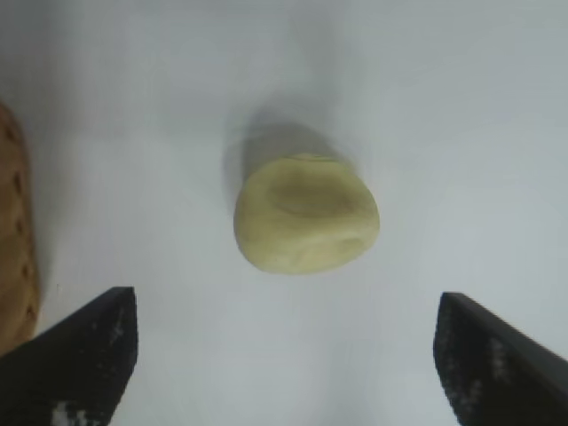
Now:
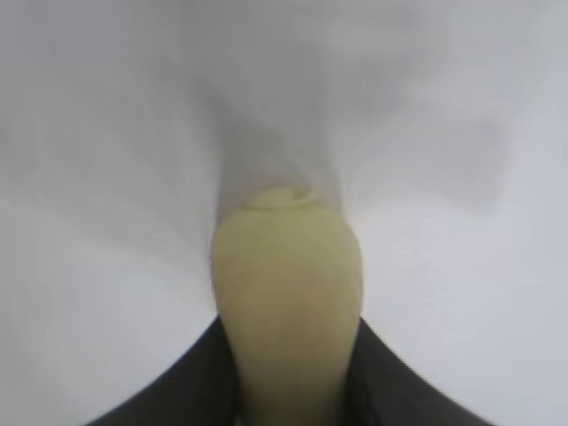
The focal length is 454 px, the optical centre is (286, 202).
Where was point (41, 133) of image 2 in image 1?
[171, 116]
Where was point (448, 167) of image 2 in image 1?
[408, 143]
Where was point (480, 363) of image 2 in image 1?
[433, 278]
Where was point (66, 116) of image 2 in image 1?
[188, 107]
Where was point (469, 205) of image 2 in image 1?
[421, 167]
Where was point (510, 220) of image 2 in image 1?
[446, 177]
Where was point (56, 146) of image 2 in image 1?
[179, 125]
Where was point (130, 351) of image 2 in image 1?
[203, 266]
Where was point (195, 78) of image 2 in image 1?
[264, 87]
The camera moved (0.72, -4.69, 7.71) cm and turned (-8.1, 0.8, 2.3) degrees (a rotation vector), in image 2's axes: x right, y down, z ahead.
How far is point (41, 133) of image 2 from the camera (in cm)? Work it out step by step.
In image 1: (171, 116)
Lens distortion: small
Without the rotation = (171, 116) rotated by (8.1, -0.8, -2.3) degrees = (155, 52)
Parallax in x = 155 - 41 = 114 px
Pixels from centre = 155 - 286 = -131 px
Depth = (focal length * move right - pixels from centre * move ahead) / parallax = (454 * 0.72 - (-131) * 7.71) / 114 = (326.88 - (-1010.01)) / 114 = 1336.89 / 114 = 11.7 cm
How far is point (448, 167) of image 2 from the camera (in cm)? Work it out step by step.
In image 1: (408, 143)
Lens distortion: small
Without the rotation = (408, 143) rotated by (8.1, -0.8, -2.3) degrees = (401, 71)
Parallax in y = 71 - 167 = -96 px
Pixels from centre = 71 - 202 = -131 px
Depth = (focal length * move down - pixels from centre * move ahead) / parallax = (454 * (-4.69) - (-131) * 7.71) / (-96) = (-2129.26 - (-1010.01)) / (-96) = -1119.25 / (-96) = 11.7 cm
